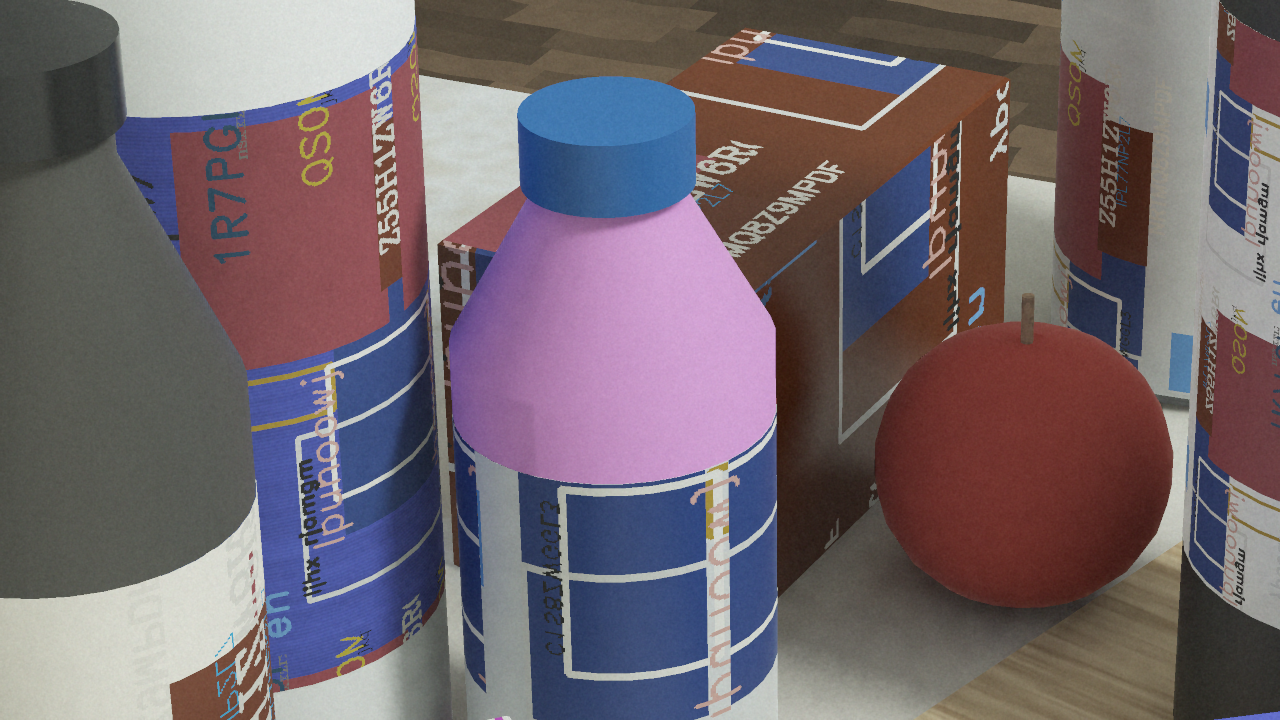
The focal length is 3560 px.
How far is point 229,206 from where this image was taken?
581 millimetres

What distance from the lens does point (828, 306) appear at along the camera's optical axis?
0.716m

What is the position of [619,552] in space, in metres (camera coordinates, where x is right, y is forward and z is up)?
(-0.003, 0.605, -0.033)

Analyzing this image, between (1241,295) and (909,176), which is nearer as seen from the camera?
(1241,295)

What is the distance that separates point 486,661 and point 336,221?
89 mm

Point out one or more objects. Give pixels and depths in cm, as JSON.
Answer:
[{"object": "bottle", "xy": [615, 433], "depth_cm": 59.5}]

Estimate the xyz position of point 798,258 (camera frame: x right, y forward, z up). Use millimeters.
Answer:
(31, 699, 20)

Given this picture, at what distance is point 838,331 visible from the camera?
723mm

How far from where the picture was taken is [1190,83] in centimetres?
75.8

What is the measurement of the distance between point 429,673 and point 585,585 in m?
0.053

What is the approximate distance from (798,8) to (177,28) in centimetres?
294.5

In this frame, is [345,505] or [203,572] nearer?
[203,572]

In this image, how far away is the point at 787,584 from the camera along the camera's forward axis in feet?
2.386

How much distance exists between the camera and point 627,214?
1.941 feet

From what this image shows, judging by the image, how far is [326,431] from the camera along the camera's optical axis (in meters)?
0.606

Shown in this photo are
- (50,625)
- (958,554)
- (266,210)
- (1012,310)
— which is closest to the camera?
(50,625)

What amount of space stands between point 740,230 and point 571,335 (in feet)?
0.390

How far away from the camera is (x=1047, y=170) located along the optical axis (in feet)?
10.267
